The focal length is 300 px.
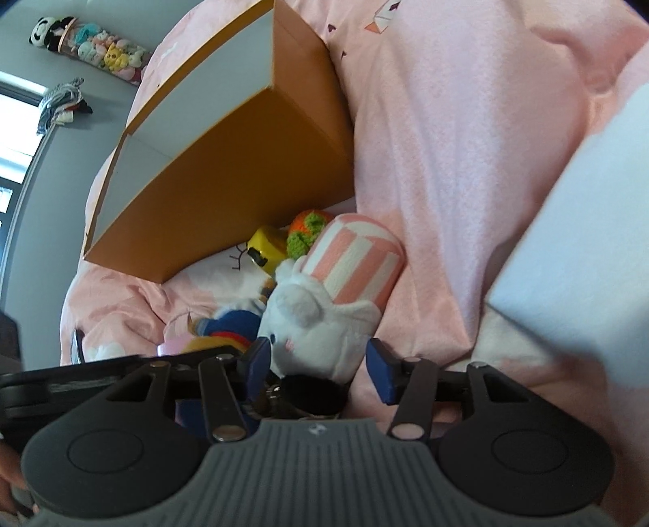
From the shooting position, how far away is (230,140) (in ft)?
0.574

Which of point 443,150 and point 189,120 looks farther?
point 189,120

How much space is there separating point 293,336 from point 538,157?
0.157 meters

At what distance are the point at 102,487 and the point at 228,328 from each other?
0.190 metres

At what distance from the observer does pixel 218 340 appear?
0.669 feet

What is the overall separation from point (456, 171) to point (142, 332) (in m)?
0.384

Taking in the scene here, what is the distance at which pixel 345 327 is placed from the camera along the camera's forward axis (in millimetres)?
171

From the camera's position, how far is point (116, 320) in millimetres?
332

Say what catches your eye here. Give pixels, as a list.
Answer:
- metal ring (312, 393)
- pale blurred block (588, 243)

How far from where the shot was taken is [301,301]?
0.176 meters

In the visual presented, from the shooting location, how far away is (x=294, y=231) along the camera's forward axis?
0.772 feet

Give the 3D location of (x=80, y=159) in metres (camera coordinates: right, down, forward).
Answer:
(-1.368, -0.661, 1.241)

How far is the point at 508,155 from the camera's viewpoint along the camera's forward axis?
0.328ft

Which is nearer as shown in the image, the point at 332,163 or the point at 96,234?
the point at 332,163

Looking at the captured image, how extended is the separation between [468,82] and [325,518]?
151 mm

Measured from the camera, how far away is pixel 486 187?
0.108 m

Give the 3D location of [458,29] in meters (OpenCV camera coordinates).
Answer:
(0.065, -0.114, 0.096)
